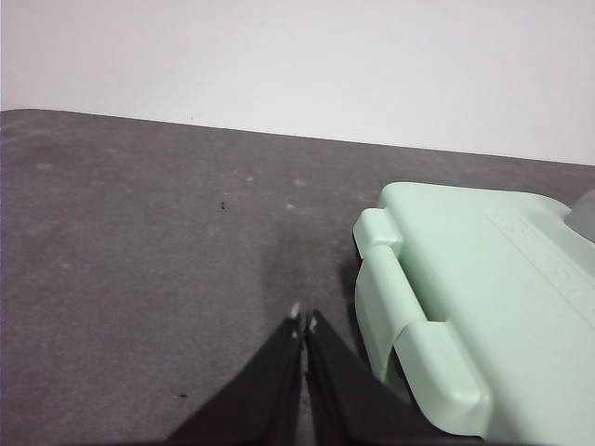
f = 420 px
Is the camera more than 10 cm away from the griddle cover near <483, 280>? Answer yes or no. yes
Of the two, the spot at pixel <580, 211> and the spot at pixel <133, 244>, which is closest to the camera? the spot at pixel <580, 211>
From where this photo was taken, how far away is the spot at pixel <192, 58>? roughly 64.4 cm
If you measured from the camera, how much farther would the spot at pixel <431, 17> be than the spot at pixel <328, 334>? roughly 54.8 cm
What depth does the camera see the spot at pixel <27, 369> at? roughly 25.0 cm
